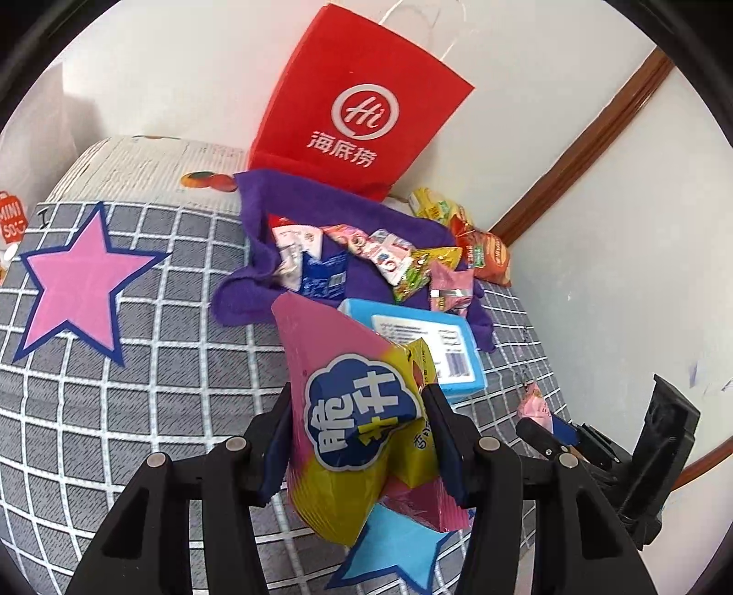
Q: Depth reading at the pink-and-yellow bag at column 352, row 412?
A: 3.2 inches
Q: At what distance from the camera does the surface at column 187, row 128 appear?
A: 12.2 inches
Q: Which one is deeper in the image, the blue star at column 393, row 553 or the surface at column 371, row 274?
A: the surface at column 371, row 274
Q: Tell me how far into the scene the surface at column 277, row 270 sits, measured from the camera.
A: 10.4 inches
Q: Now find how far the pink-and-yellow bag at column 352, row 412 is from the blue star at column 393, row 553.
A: 7.9 inches
